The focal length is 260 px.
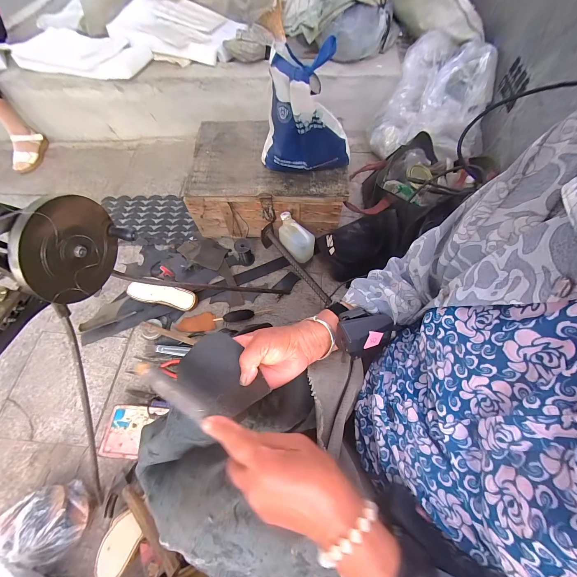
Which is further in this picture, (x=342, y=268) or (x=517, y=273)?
(x=342, y=268)

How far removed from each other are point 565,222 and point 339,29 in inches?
33.34

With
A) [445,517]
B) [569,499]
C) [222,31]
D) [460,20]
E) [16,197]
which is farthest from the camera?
[16,197]

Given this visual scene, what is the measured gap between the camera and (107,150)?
1.098m

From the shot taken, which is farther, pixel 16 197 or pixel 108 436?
pixel 16 197

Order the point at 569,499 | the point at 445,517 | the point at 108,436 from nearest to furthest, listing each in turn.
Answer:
the point at 569,499 < the point at 445,517 < the point at 108,436

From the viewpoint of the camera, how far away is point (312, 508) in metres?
0.214

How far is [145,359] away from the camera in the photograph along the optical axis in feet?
2.458

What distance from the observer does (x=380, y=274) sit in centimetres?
34.8

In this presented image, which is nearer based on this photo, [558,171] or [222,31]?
[558,171]

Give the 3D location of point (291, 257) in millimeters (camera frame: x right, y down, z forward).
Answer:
(10, -96, 797)

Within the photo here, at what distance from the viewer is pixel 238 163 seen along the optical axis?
75.9cm

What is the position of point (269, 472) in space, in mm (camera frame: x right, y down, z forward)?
(-16, 154, 216)

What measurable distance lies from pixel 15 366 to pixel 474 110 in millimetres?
1589

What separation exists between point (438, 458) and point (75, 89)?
4.996ft

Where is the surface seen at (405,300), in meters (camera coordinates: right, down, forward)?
(0.150, 0.015, 0.329)

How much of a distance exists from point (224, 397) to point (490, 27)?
1.186 m

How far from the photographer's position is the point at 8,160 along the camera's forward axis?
3.645 ft

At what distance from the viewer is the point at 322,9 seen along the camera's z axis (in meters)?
0.654

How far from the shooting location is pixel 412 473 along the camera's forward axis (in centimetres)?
25.4

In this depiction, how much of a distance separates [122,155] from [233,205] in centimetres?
70.1

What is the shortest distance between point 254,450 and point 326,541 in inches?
3.53

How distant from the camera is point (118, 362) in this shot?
753mm
